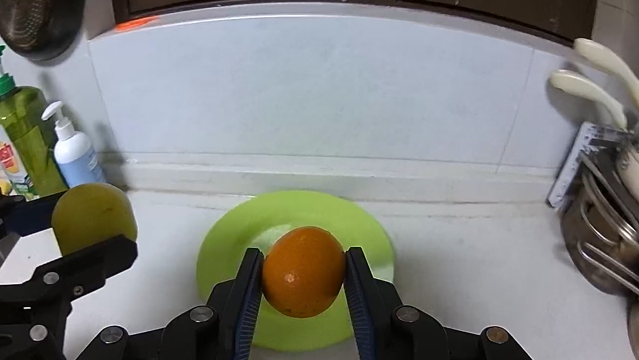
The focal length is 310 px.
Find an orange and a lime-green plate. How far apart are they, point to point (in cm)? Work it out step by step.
Orange: at (305, 263), depth ≈ 10.3 cm
Lime-green plate: at (264, 218), depth ≈ 38.9 cm
Offset across the image ≈ 5.7 cm
Depth offset = 38.9 − 10.3 = 28.6 cm
Total distance = √(offset across the image² + depth offset²) = √(5.7² + 28.6²) = 29.2 cm
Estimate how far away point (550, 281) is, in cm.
29.5
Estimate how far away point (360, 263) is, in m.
0.102
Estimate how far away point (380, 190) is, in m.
0.420
